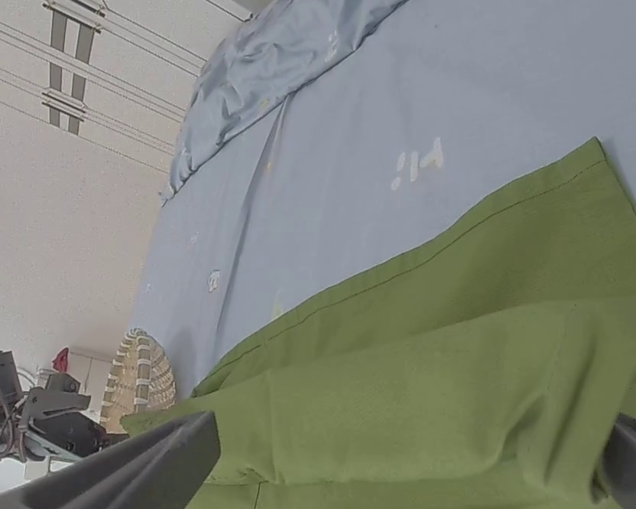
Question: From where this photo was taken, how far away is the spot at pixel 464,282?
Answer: That's 0.20 m.

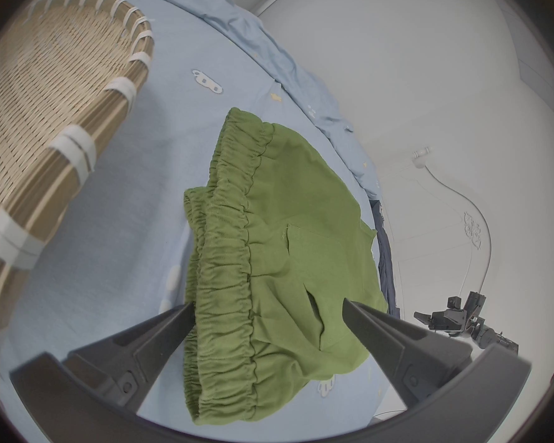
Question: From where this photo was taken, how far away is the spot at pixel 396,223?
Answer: That's 0.96 m.

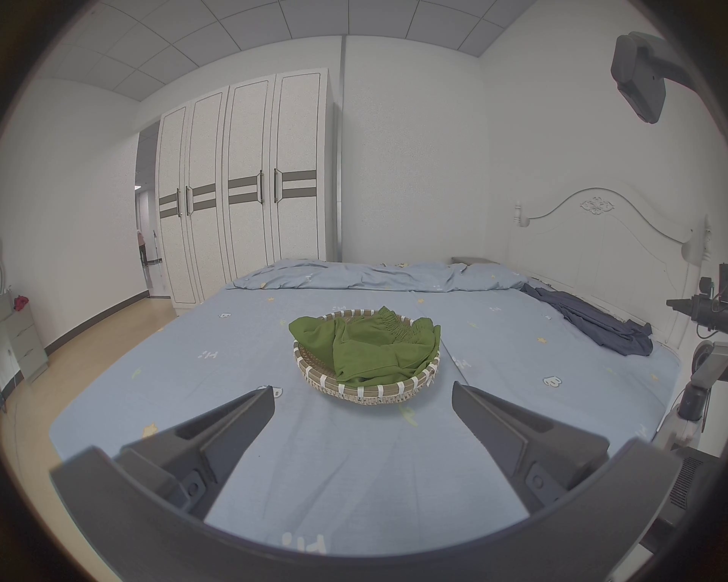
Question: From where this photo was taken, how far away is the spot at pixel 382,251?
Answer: That's 1.91 m.

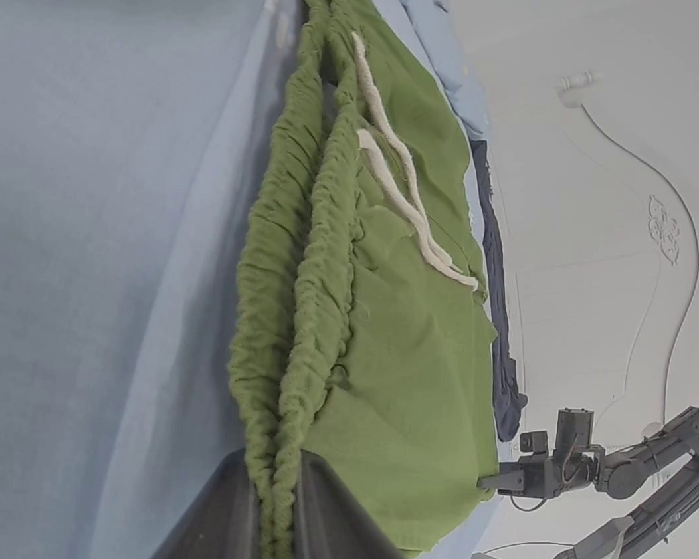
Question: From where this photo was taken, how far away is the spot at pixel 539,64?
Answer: That's 1.34 m.

